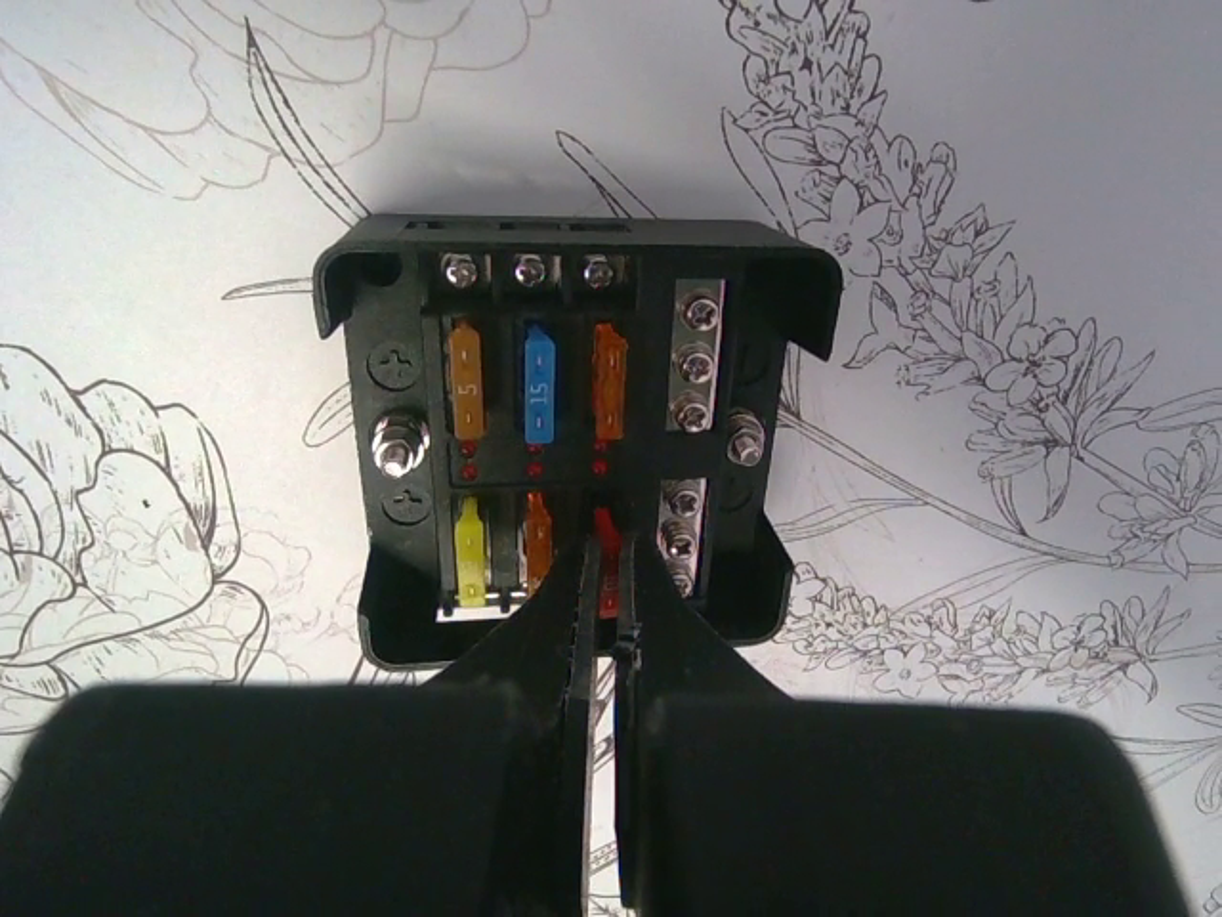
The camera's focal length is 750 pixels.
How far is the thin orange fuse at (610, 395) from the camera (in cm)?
13.7
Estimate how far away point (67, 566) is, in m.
0.166
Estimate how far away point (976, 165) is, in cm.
15.9
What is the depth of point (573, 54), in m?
0.138
